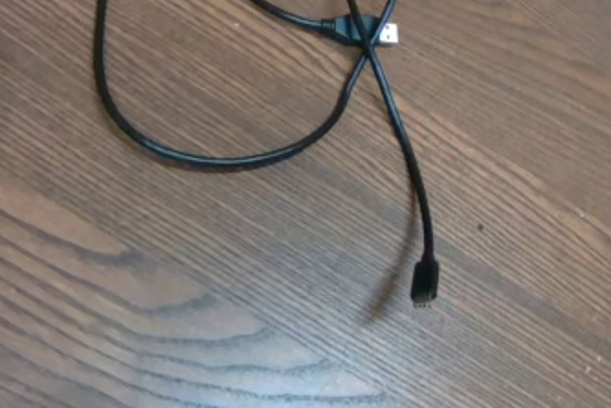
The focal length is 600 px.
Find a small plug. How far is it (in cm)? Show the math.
Pixel: (426, 272)
Edge pixels: (422, 306), (427, 258)
Span in pixels = sqrt((427 - 422)**2 + (306 - 258)**2) = 48 px
Real span ~ 2.2 cm
Depth = focal length * real span / span in pixels = 600 * 2.2 / 48 = 27.5 cm
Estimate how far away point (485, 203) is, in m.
0.344
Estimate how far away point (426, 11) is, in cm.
38.0
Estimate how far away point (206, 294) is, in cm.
27.1
